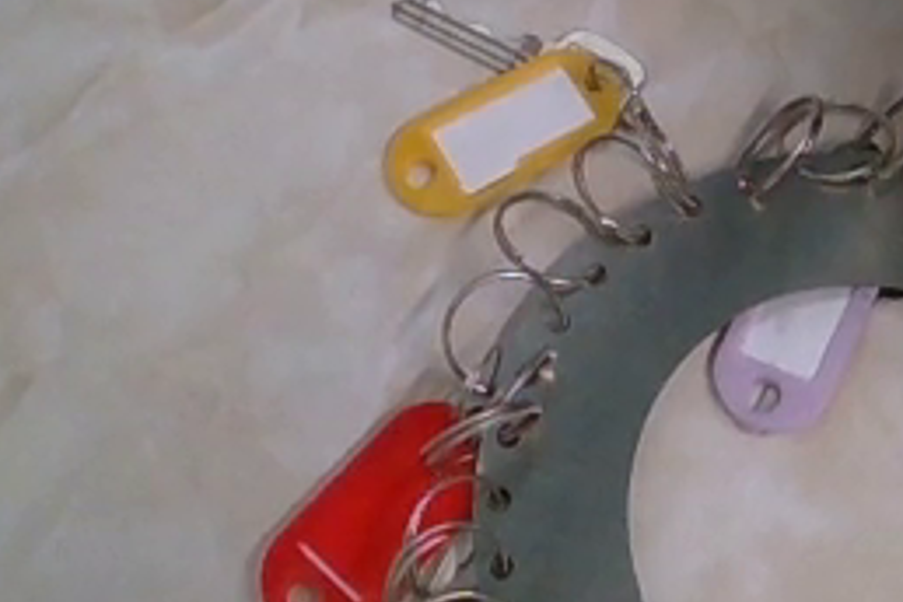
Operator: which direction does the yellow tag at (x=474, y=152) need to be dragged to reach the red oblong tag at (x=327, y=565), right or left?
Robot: left
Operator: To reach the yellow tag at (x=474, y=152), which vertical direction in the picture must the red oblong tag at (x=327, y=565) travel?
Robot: up
